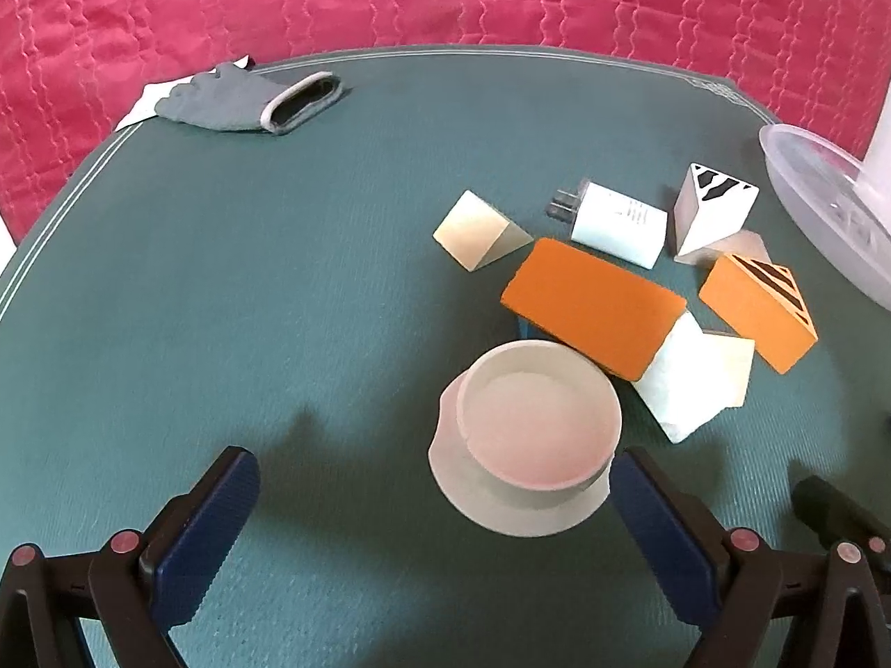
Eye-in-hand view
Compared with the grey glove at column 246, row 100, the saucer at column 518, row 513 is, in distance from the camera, closer.
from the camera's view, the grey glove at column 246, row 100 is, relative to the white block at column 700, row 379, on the left.
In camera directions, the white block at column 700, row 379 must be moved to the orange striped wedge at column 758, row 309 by 5.2 centimetres to the right, 2.5 centimetres up and 2.5 centimetres forward.
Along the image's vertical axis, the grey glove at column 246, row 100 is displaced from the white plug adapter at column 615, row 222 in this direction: up.
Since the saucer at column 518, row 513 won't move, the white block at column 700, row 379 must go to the left in the image to meet it.
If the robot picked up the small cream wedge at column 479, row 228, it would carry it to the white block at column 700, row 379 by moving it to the right in the frame.
